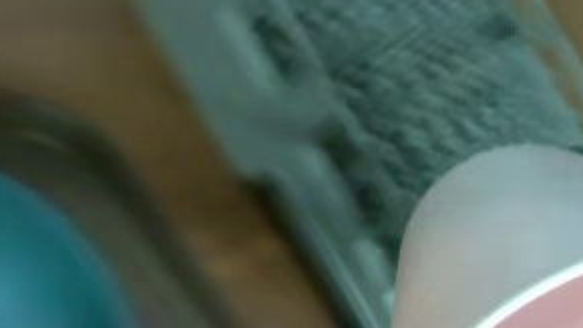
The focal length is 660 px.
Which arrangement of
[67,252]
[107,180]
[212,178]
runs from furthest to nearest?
[212,178], [107,180], [67,252]

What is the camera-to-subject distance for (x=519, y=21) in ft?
2.639

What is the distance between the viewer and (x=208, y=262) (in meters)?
0.419

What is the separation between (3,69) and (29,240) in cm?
12.6

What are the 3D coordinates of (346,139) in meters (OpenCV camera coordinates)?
(0.036, -0.015, 0.417)

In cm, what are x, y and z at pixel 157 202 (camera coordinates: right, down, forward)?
(-8.1, 2.4, 41.7)

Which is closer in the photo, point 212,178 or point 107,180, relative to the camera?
point 107,180

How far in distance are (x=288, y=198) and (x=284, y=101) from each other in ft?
0.221

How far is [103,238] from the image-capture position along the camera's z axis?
37.9 cm

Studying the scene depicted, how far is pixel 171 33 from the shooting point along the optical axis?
0.459 meters

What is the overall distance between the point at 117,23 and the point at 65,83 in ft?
0.230

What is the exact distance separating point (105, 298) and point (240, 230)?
0.488 ft

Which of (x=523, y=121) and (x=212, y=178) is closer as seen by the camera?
(x=212, y=178)

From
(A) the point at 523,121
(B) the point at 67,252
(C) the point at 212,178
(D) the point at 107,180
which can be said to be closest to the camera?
(B) the point at 67,252

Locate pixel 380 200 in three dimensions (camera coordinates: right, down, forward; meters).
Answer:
(0.058, 0.023, 0.418)

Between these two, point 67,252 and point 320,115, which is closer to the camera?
point 67,252

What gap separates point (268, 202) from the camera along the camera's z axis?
470mm

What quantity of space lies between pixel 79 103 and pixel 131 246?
0.095 m

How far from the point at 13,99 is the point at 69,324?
0.453 ft

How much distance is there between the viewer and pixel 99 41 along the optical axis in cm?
44.5

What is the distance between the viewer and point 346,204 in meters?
0.428

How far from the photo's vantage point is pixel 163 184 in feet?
1.398

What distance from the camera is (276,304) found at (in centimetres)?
43.9
